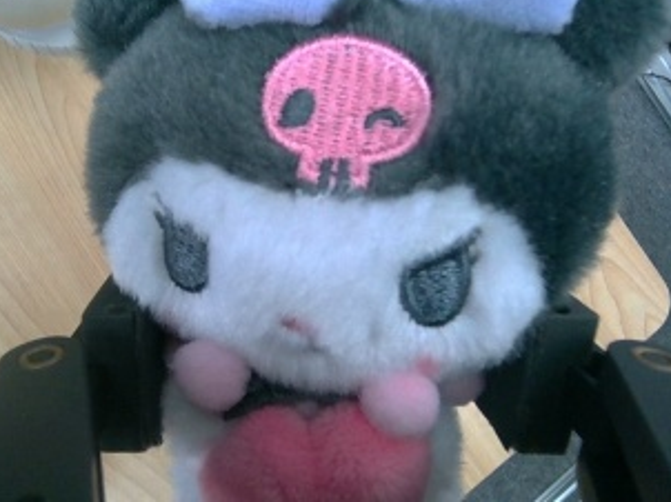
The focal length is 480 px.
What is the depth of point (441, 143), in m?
0.058
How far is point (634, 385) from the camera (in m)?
0.062
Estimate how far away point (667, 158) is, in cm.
114.9
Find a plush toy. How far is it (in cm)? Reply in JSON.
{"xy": [352, 161], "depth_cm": 6.0}
